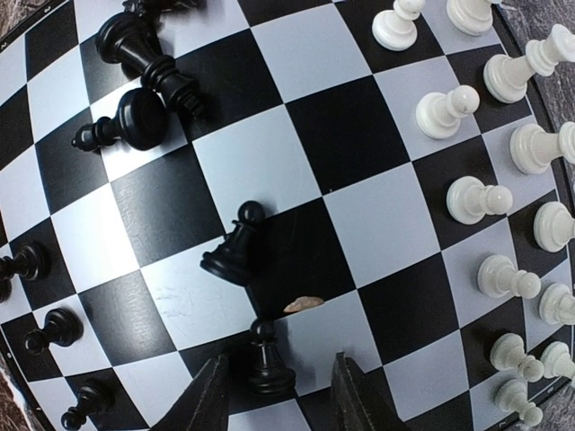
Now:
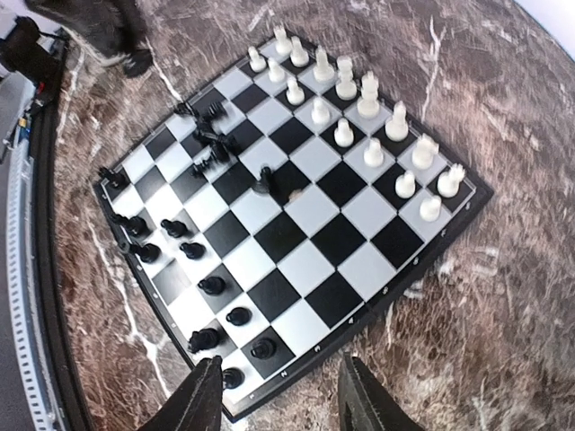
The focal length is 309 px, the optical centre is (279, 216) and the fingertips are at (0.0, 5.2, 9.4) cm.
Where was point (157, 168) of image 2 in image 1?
[27, 95]
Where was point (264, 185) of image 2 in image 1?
[236, 257]
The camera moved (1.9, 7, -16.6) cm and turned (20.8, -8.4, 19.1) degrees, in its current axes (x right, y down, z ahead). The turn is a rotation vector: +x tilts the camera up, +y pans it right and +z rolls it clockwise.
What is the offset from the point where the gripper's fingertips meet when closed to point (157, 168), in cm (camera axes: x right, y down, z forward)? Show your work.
Match in image 1: (27, 95)
Lens distortion: noticeable, but triangulation still works here
Without the rotation = (27, 95) rotated by (-20.8, 8.4, -19.1) degrees = (95, 287)
Disparity in y = 287 - 168 = 119 px
Pixels from centre = 287 - 216 = 71 px
Depth = (focal length * move down - pixels from centre * move ahead) / disparity = (309 * 7 - 71 * (-16.6)) / 119 = (2163 - (-1178.6)) / 119 = 3341.6 / 119 = 28.1 cm
Right of the camera ~ -11.8 cm
Down from the camera ~ -4.6 cm
From the fingertips = (right, down, depth) - fingertips = (-11.8, -4.6, 28.1) - (0.0, 5.2, 9.4) = (-11.8, -9.8, 18.7) cm
If I closed now, would that point be between the fingertips? no
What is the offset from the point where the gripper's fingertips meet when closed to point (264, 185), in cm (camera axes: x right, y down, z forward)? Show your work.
Match in image 1: (236, 257)
Lens distortion: small
Without the rotation = (236, 257) rotated by (-20.8, 8.4, -19.1) degrees = (317, 386)
Disparity in y = 386 - 185 = 201 px
Pixels from centre = 386 - 216 = 170 px
Depth = (focal length * move down - pixels from centre * move ahead) / disparity = (309 * 7 - 170 * (-16.6)) / 201 = (2163 - (-2822)) / 201 = 4985 / 201 = 24.8 cm
Right of the camera = (x - centre x) * depth / focal length = (264 - 279) * 24.8 / 309 = -1.2 cm
Down from the camera = (y - centre y) * depth / focal length = (185 - 216) * 24.8 / 309 = -2.5 cm
From the fingertips = (right, down, depth) - fingertips = (-1.2, -2.5, 24.8) - (0.0, 5.2, 9.4) = (-1.2, -7.7, 15.4) cm
If I closed now, would that point be between the fingertips? no
